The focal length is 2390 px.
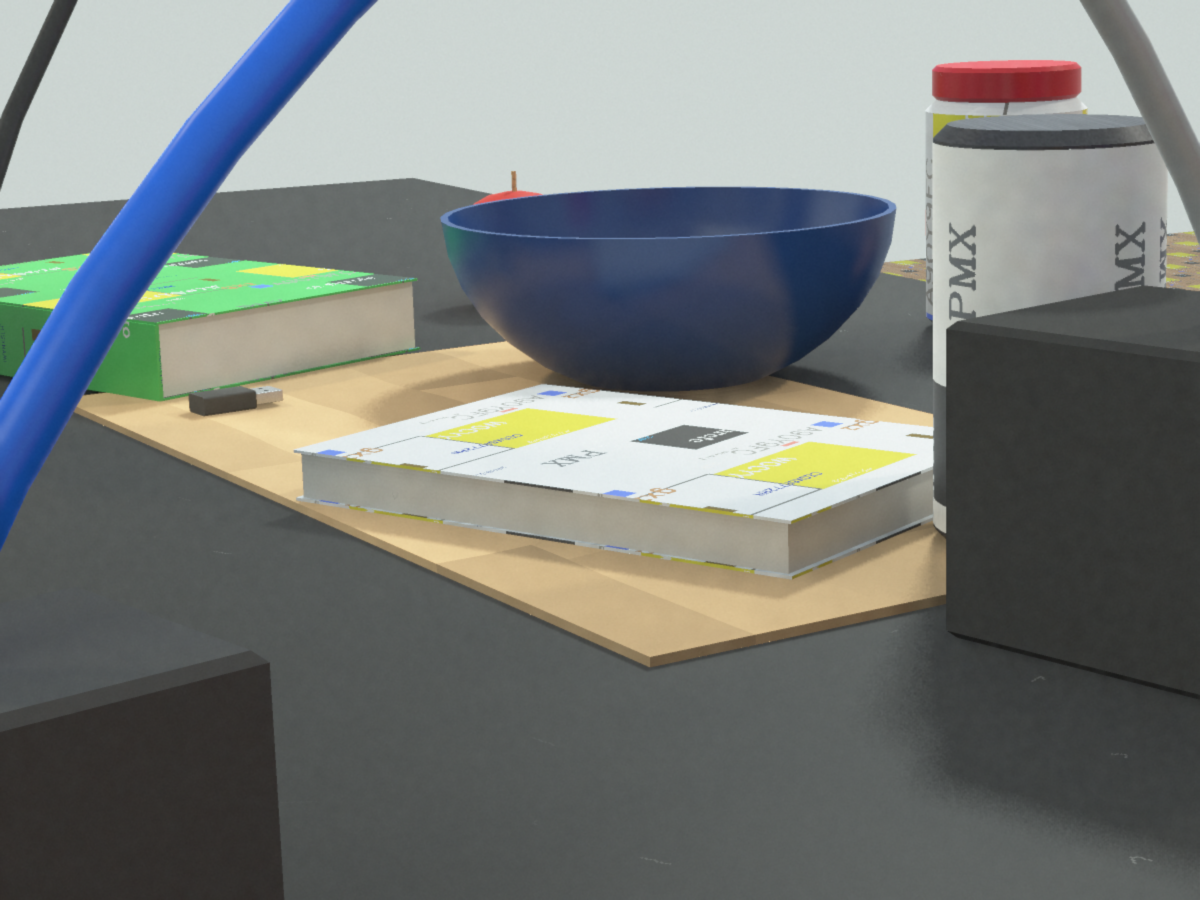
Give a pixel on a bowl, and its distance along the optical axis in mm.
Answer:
[670, 284], 893 mm

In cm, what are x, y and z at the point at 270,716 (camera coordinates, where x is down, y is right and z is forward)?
(4.1, -5.1, 37.0)

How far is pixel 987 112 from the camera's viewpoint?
1.04 meters

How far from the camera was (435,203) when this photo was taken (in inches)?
66.57

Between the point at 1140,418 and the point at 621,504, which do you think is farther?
the point at 621,504

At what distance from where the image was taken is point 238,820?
368 millimetres

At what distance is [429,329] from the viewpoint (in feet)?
3.74

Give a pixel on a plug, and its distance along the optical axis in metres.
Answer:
[232,399], 0.934 metres

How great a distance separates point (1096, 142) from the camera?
65.1cm

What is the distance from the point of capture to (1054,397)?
580mm

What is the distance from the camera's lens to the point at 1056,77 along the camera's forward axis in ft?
3.42

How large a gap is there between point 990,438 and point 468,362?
1.515ft

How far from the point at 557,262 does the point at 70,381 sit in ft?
1.77

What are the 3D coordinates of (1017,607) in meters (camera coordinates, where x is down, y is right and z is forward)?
(0.039, 0.105, 0.599)

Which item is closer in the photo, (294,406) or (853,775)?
(853,775)

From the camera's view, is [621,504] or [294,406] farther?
[294,406]

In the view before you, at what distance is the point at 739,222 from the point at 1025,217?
0.41 meters

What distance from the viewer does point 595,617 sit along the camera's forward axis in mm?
638

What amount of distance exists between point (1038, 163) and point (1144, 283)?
4.7cm
